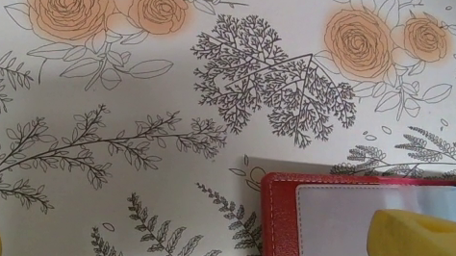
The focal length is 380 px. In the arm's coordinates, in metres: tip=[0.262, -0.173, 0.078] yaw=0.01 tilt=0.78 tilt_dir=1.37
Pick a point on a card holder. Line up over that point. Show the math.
Card holder: pixel (282, 244)
Spot straight below the gripper: (152, 221)
Offset right in the picture ≈ 0.051 m
Offset up in the picture ≈ -0.010 m
Picture right, in the arm's axes = (cos(yaw), sin(yaw)) = (cos(0.01), sin(0.01)) = (1.000, 0.010)
Picture up, in the arm's axes = (-sin(yaw), cos(yaw)) = (-0.010, 1.000)
Move = offset right × picture right + offset up × picture up = 0.051 × (1.000, 0.010) + (-0.010) × (-0.010, 1.000) = (0.051, -0.009) m
New position = tip + move = (0.262, -0.173) + (0.051, -0.009) = (0.313, -0.182) m
Distance to move = √(0.051² + (-0.009)²) = 0.052 m
Lined up before moving (within 0.02 m)? 0.052 ≥ 0.02, so no
